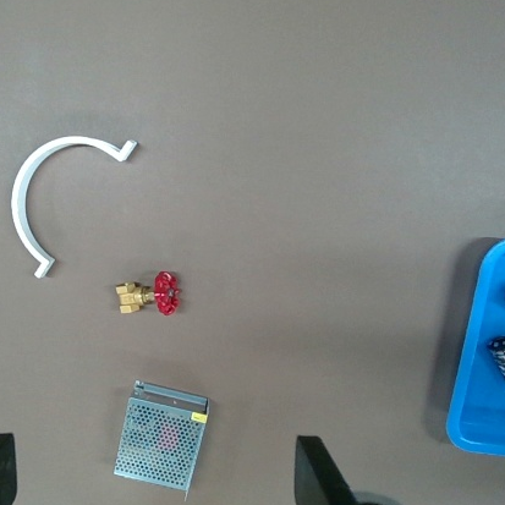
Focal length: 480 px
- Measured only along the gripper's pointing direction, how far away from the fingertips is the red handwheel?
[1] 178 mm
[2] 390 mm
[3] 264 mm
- 2
